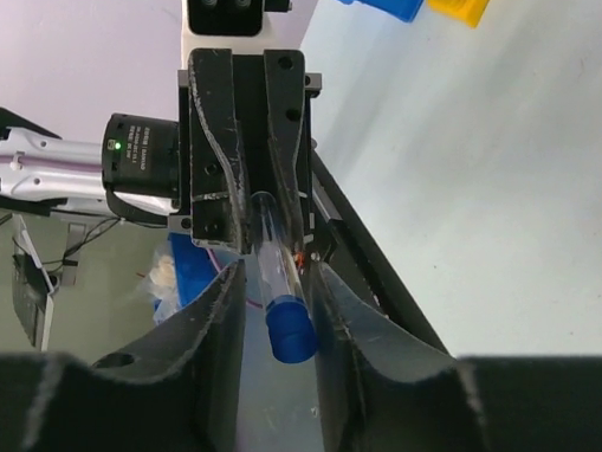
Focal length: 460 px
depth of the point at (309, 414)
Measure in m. Roughly 0.613 m
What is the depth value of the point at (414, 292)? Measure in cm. Roughly 48.3 cm
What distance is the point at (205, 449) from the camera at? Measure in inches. Roughly 2.9 in
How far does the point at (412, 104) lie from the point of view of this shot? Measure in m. Roughly 0.525 m
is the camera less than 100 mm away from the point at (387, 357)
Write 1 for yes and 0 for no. 1
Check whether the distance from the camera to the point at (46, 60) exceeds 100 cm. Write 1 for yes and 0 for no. 0
